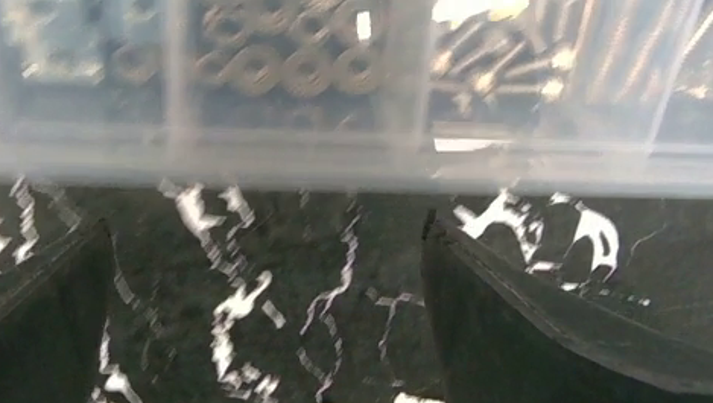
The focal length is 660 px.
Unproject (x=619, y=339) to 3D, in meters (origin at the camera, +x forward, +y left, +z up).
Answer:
(0.088, -0.032, -0.017)

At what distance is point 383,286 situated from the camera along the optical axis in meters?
0.22

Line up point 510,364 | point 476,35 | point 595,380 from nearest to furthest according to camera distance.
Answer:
point 595,380 → point 510,364 → point 476,35

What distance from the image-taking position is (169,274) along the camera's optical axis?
20.7cm

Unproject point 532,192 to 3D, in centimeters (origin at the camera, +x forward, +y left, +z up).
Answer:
(20.8, -5.2, 0.3)

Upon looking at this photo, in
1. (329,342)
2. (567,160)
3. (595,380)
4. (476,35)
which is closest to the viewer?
(595,380)

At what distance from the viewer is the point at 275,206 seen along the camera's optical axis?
0.20 metres

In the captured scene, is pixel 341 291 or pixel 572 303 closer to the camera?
pixel 572 303

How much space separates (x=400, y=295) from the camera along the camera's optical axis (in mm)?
224

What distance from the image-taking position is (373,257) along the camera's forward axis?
21.4 cm

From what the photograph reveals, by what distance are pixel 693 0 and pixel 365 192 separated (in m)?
0.10

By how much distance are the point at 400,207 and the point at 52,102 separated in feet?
0.35

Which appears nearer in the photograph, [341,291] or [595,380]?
[595,380]

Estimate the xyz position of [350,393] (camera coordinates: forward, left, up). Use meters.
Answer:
(0.246, 0.003, -0.069)

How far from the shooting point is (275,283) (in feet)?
0.70

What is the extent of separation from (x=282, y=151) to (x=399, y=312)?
74 millimetres

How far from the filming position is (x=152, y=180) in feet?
0.61

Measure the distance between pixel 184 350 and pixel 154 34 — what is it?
0.370ft

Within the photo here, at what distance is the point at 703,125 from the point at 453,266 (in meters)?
0.12

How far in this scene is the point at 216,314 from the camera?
0.715ft

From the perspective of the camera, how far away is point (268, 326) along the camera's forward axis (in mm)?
224

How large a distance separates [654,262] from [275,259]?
12.4cm
